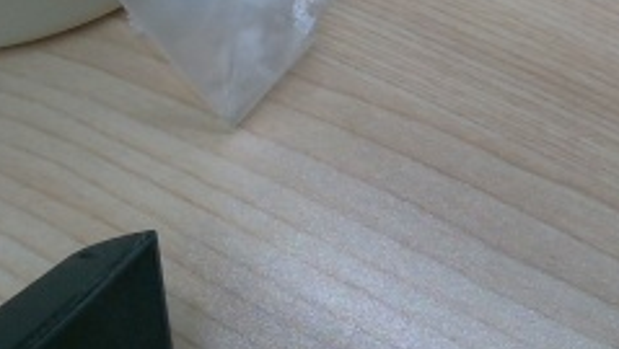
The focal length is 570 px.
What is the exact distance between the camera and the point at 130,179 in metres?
0.12

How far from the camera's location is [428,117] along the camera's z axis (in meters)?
0.12

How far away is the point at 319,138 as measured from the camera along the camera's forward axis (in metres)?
0.12

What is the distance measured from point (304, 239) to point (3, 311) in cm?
5.4

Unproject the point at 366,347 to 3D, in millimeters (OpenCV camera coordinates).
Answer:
(10, 31, 98)

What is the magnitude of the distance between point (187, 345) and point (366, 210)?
0.04 m

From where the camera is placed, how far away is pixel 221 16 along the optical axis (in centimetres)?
11.8

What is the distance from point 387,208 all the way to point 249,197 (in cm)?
2.8

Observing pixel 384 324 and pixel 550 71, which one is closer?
pixel 384 324

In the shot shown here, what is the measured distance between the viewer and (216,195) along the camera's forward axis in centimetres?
11.7

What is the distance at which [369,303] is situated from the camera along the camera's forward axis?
0.335 feet

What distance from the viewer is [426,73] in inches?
4.93

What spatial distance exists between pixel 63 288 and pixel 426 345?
2.30 inches

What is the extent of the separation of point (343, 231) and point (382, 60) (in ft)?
0.14

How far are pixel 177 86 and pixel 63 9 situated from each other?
0.100 ft

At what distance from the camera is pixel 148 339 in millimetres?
82

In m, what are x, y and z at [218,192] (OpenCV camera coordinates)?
(-0.018, 0.004, 0.117)

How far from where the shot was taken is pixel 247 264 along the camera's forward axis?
0.11 meters

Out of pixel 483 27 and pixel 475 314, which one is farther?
pixel 483 27

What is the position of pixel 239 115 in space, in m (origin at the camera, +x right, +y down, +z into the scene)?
(-0.014, -0.012, 0.123)

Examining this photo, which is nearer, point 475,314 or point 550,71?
point 475,314
